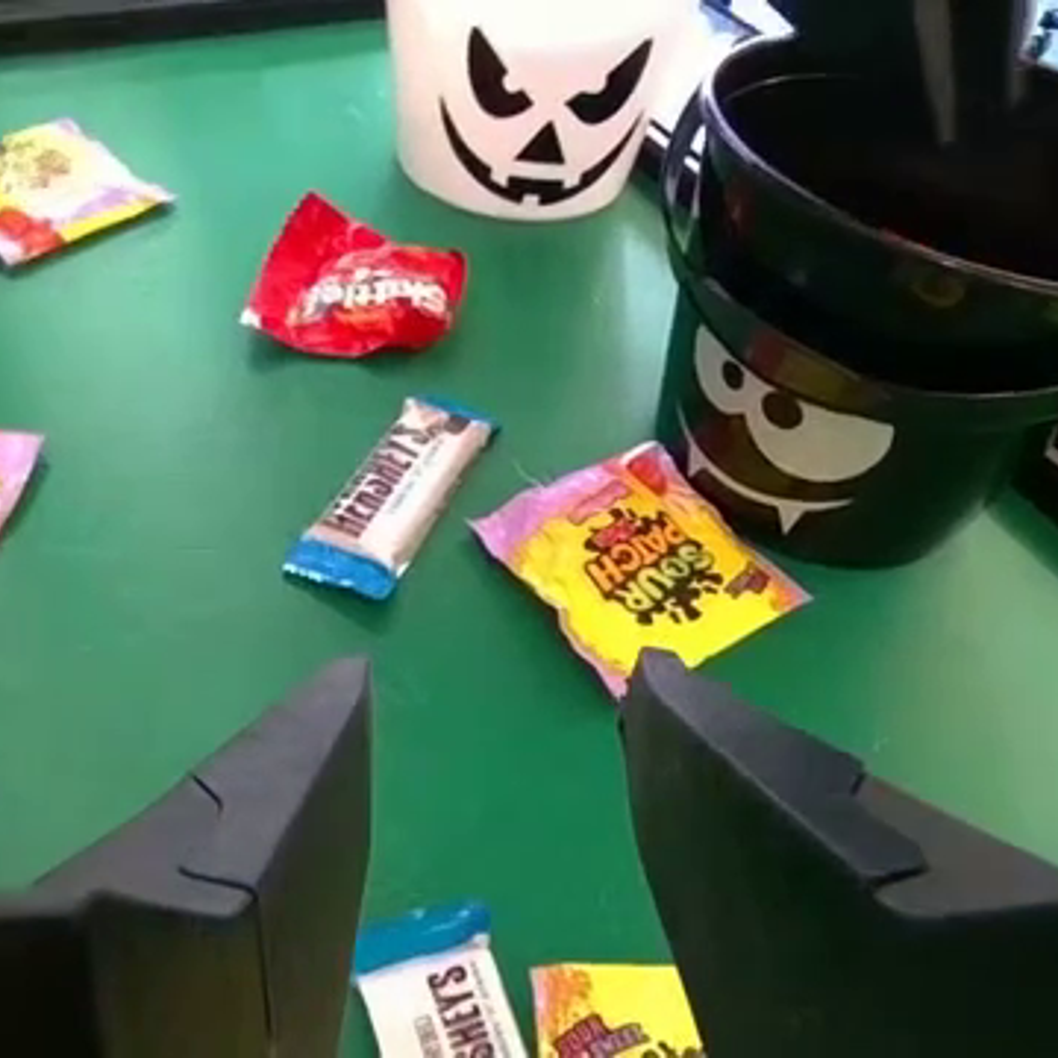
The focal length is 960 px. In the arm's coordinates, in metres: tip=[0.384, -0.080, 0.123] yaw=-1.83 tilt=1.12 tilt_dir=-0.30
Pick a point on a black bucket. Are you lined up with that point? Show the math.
Black bucket: at (1027, 289)
Going straight down, the gripper lands at: (424, 1025)
Gap right in the image ~ 0.126 m
Gap up in the image ~ 0.123 m
Image right, in the arm's axes = (cos(yaw), sin(yaw)) = (cos(-1.83), sin(-1.83)) = (-0.256, -0.967)
Image up, in the arm's axes = (-sin(yaw), cos(yaw)) = (0.967, -0.256)
Move = gap right * image right + gap up * image up = 0.126 * (-0.256, -0.967) + 0.123 * (0.967, -0.256) = (0.087, -0.153) m
Target = tip + move = (0.384, -0.080) + (0.087, -0.153) = (0.471, -0.233) m
Length of the move = sqrt(0.087**2 + (-0.153)**2) = 0.176 m
Lined up (within 0.02 m)? 0.176 >= 0.02, so no
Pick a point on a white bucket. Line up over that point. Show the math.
White bucket: at (524, 72)
Going straight down, the gripper lands at: (424, 1025)
Gap right in the image ~ 0.033 m
Gap up in the image ~ 0.325 m
Image right, in the arm's axes = (cos(yaw), sin(yaw)) = (cos(-1.83), sin(-1.83)) = (-0.256, -0.967)
Image up, in the arm's axes = (-sin(yaw), cos(yaw)) = (0.967, -0.256)
Move = gap right * image right + gap up * image up = 0.033 * (-0.256, -0.967) + 0.325 * (0.967, -0.256) = (0.306, -0.115) m
Target = tip + move = (0.384, -0.080) + (0.306, -0.115) = (0.690, -0.195) m
Length of the move = sqrt(0.306**2 + (-0.115)**2) = 0.327 m
Lined up before the move (within 0.02 m)? 0.327 >= 0.02, so no
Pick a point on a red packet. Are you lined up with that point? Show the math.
Red packet: at (354, 292)
Going straight down, the gripper lands at: (424, 1025)
Gap right in the image ~ -0.028 m
Gap up in the image ~ 0.249 m
Image right, in the arm's axes = (cos(yaw), sin(yaw)) = (cos(-1.83), sin(-1.83)) = (-0.256, -0.967)
Image up, in the arm's axes = (-sin(yaw), cos(yaw)) = (0.967, -0.256)
Move = gap right * image right + gap up * image up = -0.028 * (-0.256, -0.967) + 0.249 * (0.967, -0.256) = (0.248, -0.037) m
Target = tip + move = (0.384, -0.080) + (0.248, -0.037) = (0.632, -0.117) m
Length of the move = sqrt(0.248**2 + (-0.037)**2) = 0.251 m
Lined up (within 0.02 m)? 0.251 >= 0.02, so no
